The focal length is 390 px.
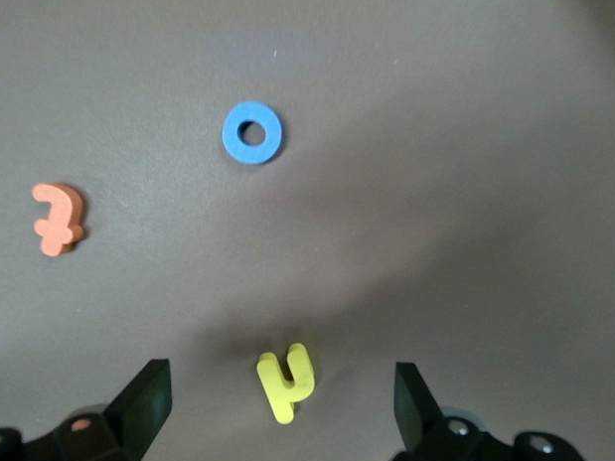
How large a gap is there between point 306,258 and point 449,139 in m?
0.08

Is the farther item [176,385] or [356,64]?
[176,385]

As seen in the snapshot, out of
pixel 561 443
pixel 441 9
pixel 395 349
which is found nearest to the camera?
pixel 561 443

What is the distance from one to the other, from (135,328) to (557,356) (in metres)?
0.20

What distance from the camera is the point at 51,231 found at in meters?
0.17

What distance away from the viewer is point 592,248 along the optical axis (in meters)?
0.17

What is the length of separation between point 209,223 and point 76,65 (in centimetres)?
8.7

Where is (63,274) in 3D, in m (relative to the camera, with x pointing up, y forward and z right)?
(-0.020, 0.176, -0.112)

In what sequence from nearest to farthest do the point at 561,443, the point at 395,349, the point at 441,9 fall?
1. the point at 561,443
2. the point at 441,9
3. the point at 395,349

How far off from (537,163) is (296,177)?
0.348 feet

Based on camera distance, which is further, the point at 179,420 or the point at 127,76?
the point at 179,420

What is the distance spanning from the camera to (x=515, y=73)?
0.532ft

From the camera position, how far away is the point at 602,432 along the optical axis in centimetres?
18.4

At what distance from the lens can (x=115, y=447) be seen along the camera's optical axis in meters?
0.10

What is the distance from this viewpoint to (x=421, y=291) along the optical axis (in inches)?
6.92

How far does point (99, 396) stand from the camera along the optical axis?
0.18 meters

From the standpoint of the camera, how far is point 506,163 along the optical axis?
0.549 feet

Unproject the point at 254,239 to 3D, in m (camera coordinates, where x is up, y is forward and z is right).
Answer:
(-0.004, 0.173, -0.024)

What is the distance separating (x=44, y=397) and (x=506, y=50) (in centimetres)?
26.5

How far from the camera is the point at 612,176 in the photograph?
0.17 metres

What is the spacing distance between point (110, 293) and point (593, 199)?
8.78 inches

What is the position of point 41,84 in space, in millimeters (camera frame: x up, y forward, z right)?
(63, 165, -114)

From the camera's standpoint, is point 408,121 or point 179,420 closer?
point 408,121
